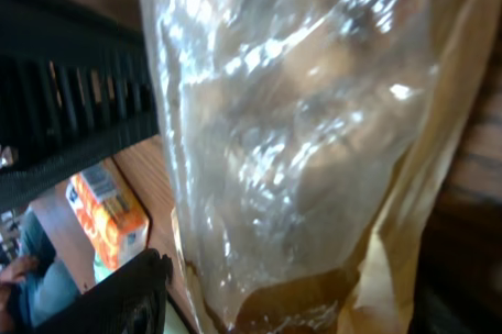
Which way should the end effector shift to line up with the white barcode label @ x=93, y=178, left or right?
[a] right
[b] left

[b]

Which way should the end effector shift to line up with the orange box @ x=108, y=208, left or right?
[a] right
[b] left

[b]

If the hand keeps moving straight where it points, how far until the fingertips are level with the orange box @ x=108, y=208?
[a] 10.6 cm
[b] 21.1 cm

[a]

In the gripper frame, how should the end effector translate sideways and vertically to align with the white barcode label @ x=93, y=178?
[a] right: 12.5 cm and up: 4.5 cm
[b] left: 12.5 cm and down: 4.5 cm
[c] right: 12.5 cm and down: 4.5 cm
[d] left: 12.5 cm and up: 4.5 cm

[b]

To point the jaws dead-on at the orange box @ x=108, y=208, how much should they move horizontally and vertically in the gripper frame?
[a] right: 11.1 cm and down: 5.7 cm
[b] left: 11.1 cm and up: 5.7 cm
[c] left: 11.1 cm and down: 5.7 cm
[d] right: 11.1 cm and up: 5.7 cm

[c]

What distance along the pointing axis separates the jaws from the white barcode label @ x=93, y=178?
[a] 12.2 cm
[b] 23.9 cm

[a]

